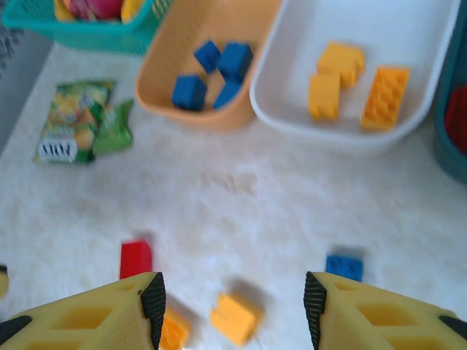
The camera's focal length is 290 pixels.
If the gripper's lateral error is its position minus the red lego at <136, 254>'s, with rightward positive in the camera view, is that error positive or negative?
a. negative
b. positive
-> b. positive
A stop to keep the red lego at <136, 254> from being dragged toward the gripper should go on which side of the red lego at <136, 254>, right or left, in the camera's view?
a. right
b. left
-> a. right
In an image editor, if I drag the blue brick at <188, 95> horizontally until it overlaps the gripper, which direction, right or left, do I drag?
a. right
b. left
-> a. right
